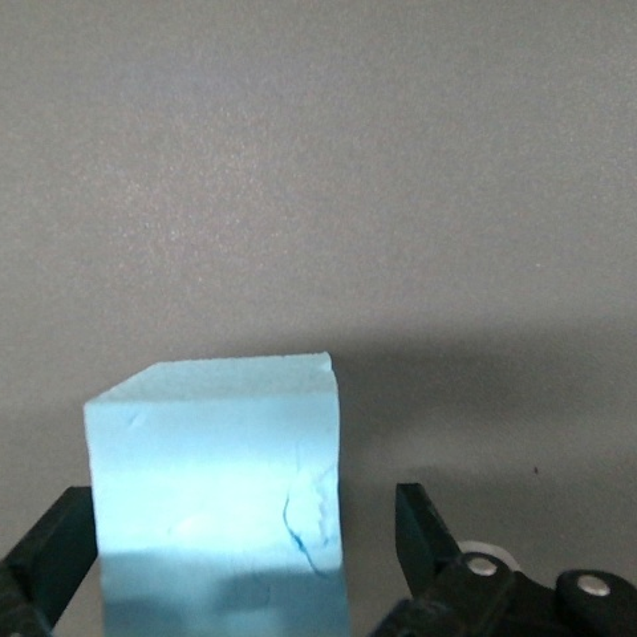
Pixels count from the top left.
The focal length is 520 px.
How much must you move, and which ways, to put your fingers on the blue block located at (x=209, y=451)?

5mm left, 40mm up, 51mm back

